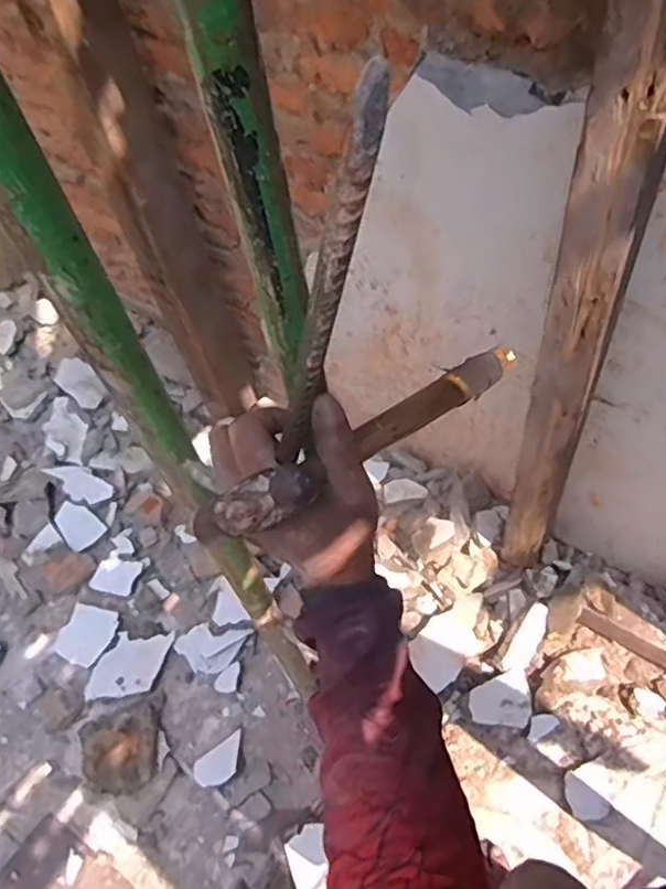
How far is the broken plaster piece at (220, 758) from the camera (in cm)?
133.3
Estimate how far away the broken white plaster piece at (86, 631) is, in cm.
148.1
